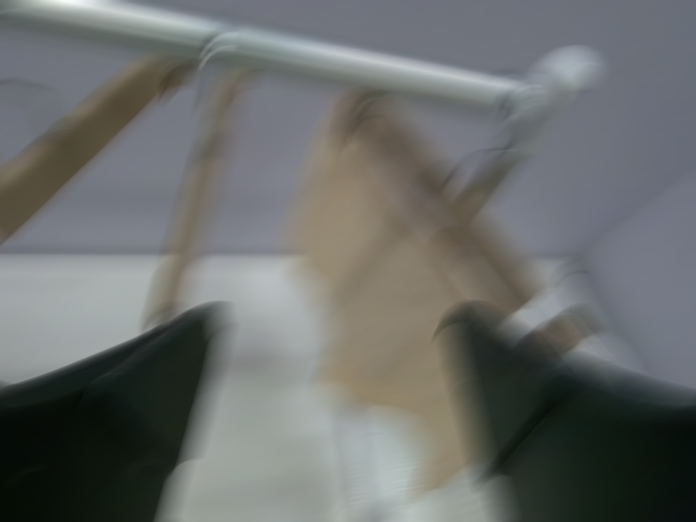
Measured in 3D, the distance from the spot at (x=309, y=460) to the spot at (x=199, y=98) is 43.3 cm.
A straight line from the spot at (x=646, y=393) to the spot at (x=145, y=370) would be 10.1 cm long.
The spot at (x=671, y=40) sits 48.2 cm from the camera.
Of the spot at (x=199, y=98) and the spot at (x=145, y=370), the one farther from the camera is the spot at (x=199, y=98).
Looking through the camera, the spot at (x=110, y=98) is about 21.7 cm away.
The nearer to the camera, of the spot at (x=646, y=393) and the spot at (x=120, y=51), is the spot at (x=646, y=393).
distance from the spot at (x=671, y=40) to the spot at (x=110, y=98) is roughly 58.3 cm
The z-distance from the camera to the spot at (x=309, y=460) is 52.4 cm.
